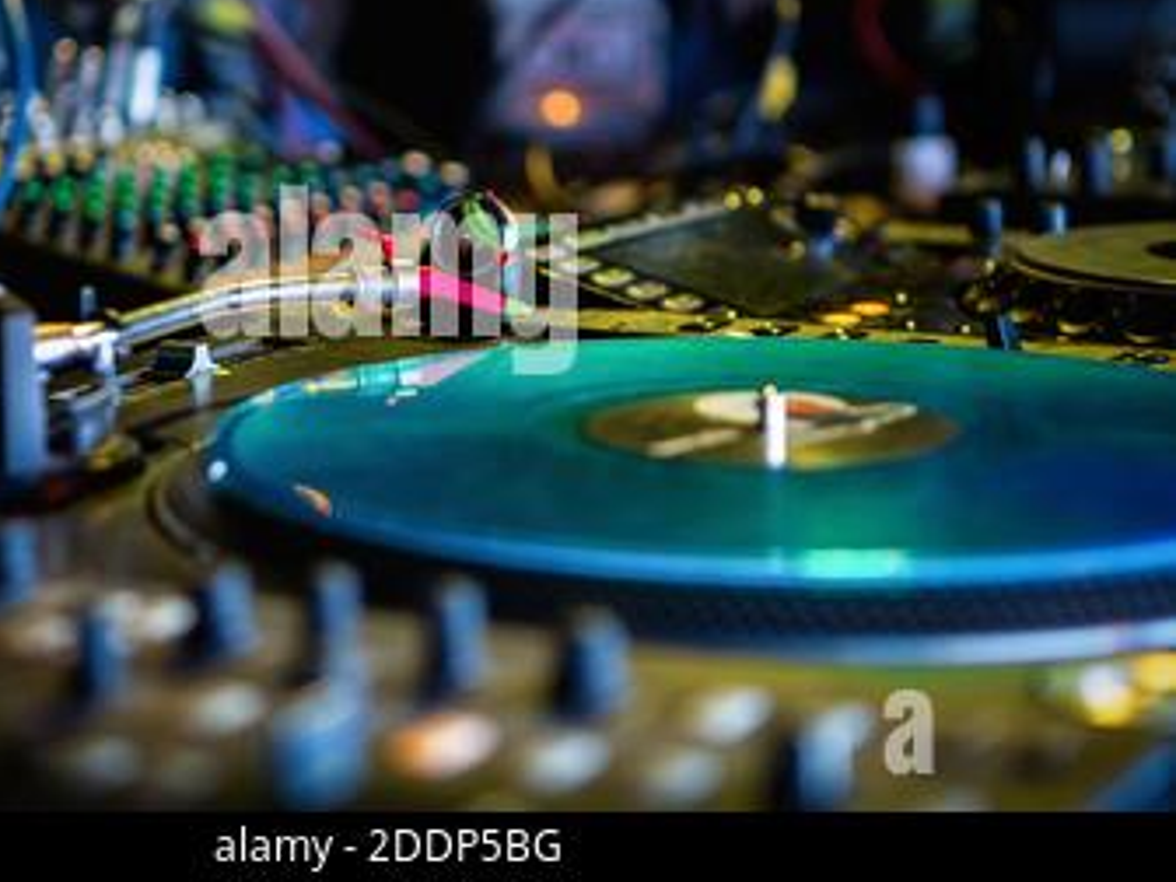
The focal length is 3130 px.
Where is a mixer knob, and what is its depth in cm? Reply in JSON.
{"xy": [320, 747], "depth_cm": 46.9}
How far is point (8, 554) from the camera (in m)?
0.520
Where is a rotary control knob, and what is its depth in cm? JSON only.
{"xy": [456, 642], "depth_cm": 48.9}
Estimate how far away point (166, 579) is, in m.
0.530
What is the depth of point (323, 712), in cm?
47.2
